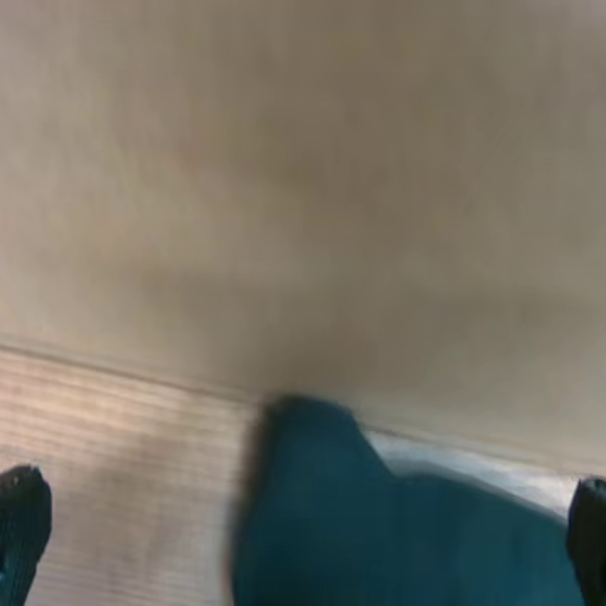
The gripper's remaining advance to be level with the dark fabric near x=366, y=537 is 98 mm.
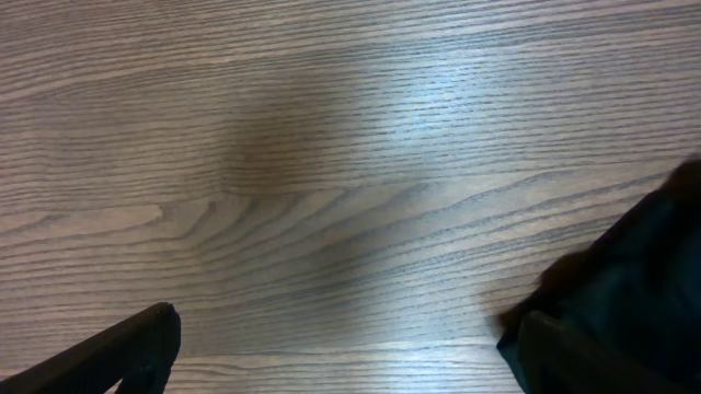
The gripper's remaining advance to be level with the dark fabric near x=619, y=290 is 119 mm.
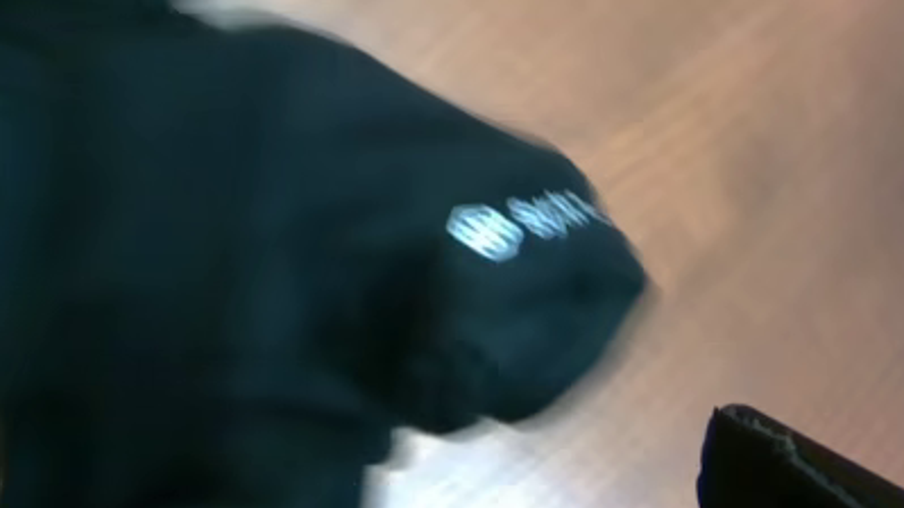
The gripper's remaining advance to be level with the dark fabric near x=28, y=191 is 151 mm.
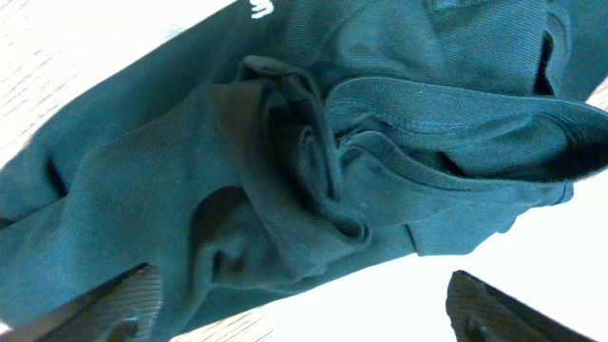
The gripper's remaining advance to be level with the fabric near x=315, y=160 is 37 mm.
